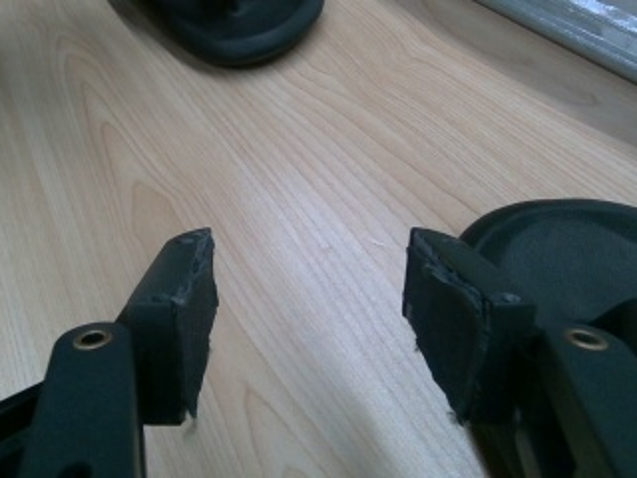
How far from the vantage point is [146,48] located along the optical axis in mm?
290

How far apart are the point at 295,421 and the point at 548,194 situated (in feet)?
0.493

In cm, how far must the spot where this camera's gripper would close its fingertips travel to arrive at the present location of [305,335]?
7.1

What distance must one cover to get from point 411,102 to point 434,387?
153mm

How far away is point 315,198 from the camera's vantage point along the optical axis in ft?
0.697

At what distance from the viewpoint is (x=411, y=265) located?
0.333ft

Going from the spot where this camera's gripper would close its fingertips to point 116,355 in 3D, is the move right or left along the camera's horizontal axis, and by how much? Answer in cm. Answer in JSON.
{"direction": "left", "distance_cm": 2.7}

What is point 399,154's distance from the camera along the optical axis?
0.737 ft

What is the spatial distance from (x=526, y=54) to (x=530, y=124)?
0.188 ft

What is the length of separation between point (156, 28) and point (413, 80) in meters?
0.189

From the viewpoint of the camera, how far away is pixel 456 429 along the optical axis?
0.509 ft

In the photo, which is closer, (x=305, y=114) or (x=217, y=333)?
(x=217, y=333)

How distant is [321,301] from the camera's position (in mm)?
183

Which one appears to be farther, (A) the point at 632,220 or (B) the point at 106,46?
(B) the point at 106,46

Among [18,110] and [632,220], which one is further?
[18,110]

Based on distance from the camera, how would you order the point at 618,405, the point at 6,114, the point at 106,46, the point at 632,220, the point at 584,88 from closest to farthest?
the point at 618,405 → the point at 632,220 → the point at 584,88 → the point at 6,114 → the point at 106,46

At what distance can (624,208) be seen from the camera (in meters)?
0.174

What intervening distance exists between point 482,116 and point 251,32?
0.144 metres

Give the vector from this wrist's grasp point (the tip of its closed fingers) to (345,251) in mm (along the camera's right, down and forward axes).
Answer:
(14, -1, 83)

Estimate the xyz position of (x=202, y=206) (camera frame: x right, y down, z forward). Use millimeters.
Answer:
(-59, -17, 214)

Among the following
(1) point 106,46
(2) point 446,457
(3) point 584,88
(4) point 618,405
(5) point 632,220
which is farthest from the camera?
(1) point 106,46

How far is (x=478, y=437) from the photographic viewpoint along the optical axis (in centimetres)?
15.3

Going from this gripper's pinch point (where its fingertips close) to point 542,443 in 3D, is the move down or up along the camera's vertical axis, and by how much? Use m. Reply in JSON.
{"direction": "down", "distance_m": 0.024}

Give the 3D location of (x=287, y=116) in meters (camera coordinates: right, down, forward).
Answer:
(-0.018, -0.069, 0.245)

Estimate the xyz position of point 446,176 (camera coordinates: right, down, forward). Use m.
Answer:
(0.061, -0.030, 0.216)

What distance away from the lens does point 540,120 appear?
23.2 cm

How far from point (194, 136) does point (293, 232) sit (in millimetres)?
89
